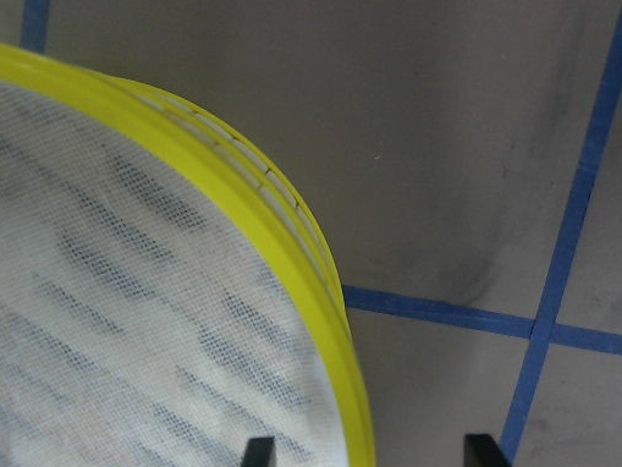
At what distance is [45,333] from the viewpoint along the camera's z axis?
6.70 inches

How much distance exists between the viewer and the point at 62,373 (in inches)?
6.77

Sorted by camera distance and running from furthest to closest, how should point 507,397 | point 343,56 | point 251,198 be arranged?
point 507,397 > point 343,56 > point 251,198

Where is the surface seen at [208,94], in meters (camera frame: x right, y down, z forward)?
(-0.043, -0.059, 0.244)

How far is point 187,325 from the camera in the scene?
0.169 m

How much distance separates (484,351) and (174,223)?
6.69 inches

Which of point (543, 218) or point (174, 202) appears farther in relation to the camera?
point (543, 218)

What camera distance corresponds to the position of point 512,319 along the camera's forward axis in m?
0.263

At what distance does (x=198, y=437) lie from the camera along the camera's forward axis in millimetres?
174

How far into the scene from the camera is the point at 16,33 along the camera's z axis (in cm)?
23.9

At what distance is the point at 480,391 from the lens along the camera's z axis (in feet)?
0.881

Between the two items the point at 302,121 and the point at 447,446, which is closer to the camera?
the point at 302,121

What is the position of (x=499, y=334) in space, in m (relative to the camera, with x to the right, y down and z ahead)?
(0.089, 0.047, 0.264)

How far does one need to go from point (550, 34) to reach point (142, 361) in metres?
0.208

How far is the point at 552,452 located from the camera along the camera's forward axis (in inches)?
10.82

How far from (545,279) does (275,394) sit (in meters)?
0.151

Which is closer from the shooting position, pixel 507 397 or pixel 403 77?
pixel 403 77

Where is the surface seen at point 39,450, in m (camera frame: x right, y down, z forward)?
(-0.084, 0.067, 0.175)

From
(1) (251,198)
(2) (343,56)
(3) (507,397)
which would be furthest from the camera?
(3) (507,397)

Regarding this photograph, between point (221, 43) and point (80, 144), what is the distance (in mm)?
104

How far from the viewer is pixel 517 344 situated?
265 mm

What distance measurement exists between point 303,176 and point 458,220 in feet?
0.238

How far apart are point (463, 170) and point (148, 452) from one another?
17.0cm
